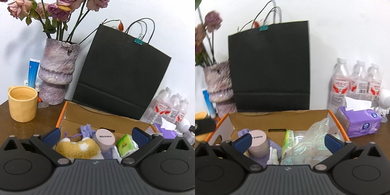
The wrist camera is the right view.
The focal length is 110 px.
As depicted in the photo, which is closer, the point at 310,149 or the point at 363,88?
the point at 310,149

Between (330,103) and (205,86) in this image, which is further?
(205,86)

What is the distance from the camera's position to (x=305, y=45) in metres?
0.263

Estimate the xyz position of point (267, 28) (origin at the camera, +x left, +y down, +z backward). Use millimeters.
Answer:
(66, -194, -261)

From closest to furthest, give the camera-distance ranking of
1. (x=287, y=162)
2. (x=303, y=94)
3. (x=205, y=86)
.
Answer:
1. (x=287, y=162)
2. (x=303, y=94)
3. (x=205, y=86)

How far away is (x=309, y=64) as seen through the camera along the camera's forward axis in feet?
0.922

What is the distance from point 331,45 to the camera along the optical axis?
36.0 centimetres

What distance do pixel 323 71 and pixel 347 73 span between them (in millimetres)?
95

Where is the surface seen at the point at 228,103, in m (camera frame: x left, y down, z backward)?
(0.257, 0.018, -0.401)

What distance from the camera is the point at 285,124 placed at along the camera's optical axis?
0.342 metres

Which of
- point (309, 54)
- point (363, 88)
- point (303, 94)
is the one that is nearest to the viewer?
point (309, 54)

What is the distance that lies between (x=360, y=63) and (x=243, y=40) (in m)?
0.396

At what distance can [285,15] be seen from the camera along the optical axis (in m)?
0.335

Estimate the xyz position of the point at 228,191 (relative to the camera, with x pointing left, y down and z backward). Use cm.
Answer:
(2.7, 3.9, -2.9)

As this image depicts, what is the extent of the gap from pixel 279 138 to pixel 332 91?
0.242m

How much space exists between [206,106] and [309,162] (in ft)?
2.298

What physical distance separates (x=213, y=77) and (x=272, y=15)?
317mm

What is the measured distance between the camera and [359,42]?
335 mm

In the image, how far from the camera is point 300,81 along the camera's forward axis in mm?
302

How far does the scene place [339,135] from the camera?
23.9 centimetres

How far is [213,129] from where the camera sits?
0.362ft

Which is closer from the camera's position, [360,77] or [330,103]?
[360,77]

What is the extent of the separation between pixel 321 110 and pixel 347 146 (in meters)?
0.255
